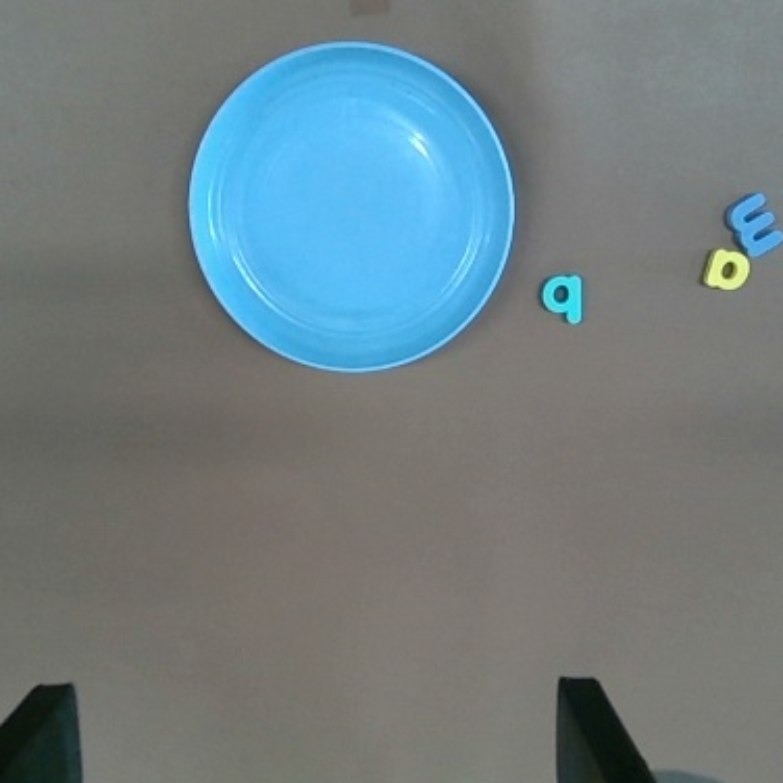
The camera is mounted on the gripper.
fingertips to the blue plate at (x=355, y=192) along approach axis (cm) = 35.7
